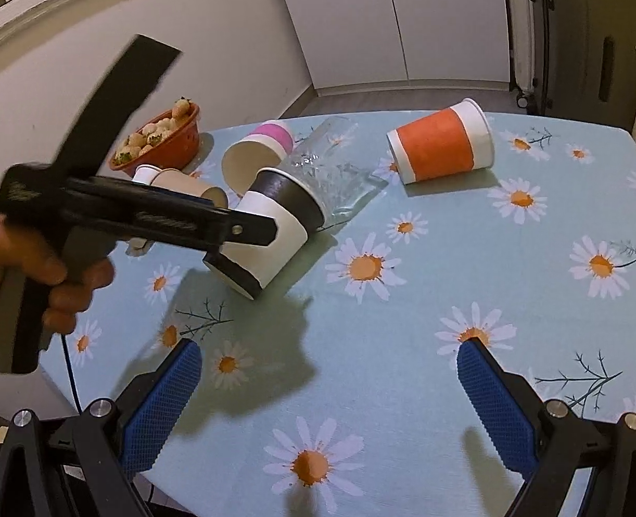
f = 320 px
<question>Along the viewing direction, how far away is the point at <102, 191> (cm)?</question>
<answer>About 11.7 cm.</answer>
<question>Could you estimate how much farther the point at <481, 83> is from the camera than the point at <416, 477> (cm)?</question>
<answer>About 105.6 cm.</answer>
<question>Camera-to-point at <153, 433> range (cm)?</question>
<answer>About 7.2 cm.</answer>
